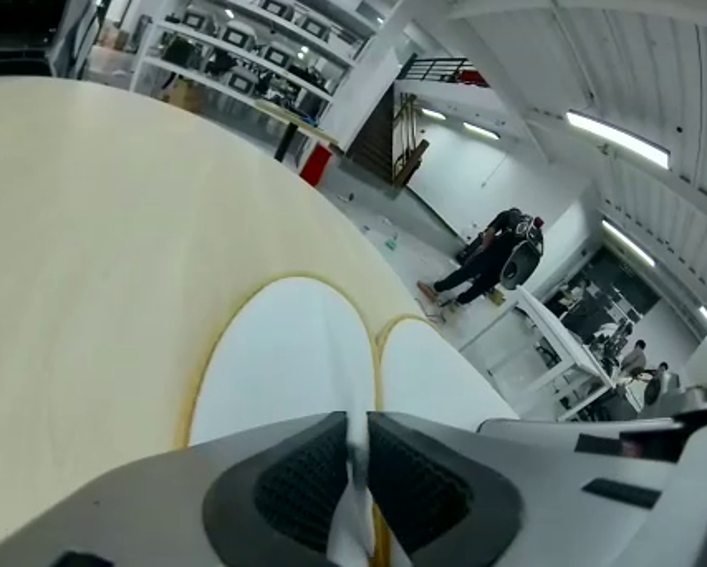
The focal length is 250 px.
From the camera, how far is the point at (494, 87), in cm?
284.2cm

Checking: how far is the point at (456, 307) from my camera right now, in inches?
109.4in

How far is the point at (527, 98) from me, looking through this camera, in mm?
2921mm

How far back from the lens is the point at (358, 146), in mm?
5351mm

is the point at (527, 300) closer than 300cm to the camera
yep

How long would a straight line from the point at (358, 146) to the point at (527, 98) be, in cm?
353.7cm

